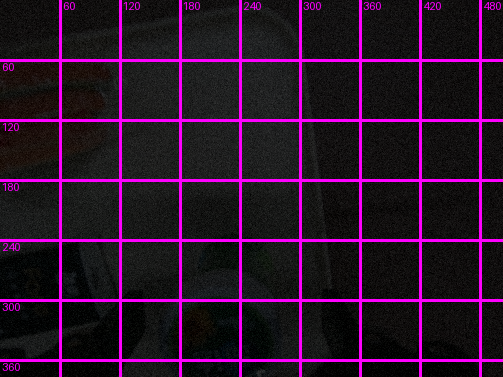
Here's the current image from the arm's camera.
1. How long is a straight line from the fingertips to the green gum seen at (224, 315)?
~1.0 in
